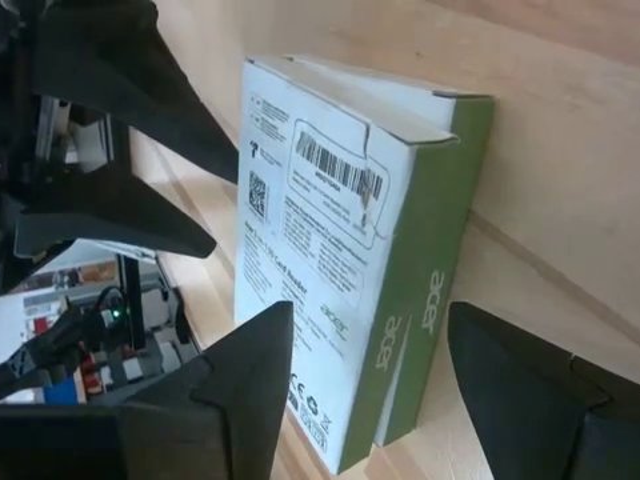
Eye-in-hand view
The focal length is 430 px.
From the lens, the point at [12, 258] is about 20.1 cm away.
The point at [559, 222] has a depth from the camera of 9.4 cm.
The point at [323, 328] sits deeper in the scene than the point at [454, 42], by 2.3 cm.
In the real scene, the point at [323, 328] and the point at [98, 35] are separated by 13.5 cm, point to point.
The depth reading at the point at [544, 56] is 9.1 cm.
